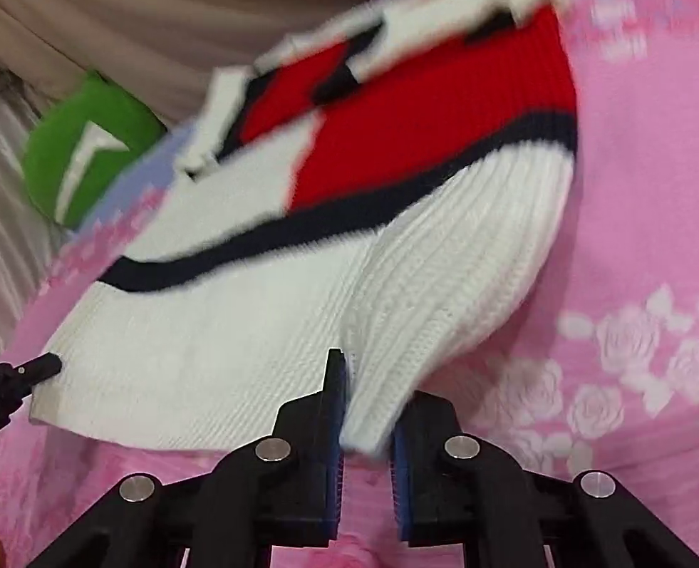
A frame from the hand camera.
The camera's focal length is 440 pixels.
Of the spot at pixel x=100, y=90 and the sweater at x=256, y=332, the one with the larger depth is the spot at pixel x=100, y=90.
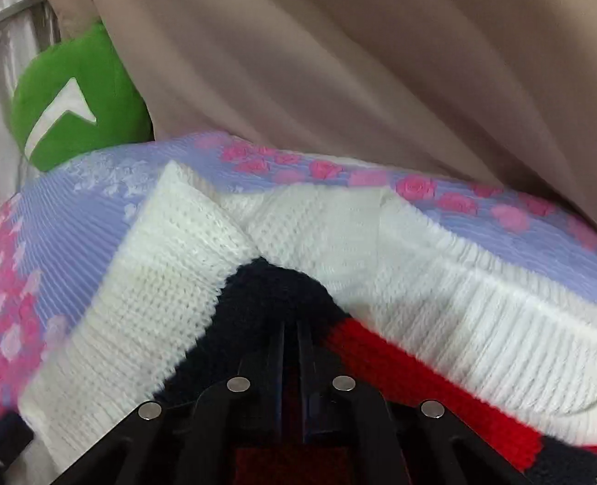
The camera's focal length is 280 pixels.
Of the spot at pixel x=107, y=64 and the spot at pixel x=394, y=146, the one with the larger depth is the spot at pixel x=107, y=64.
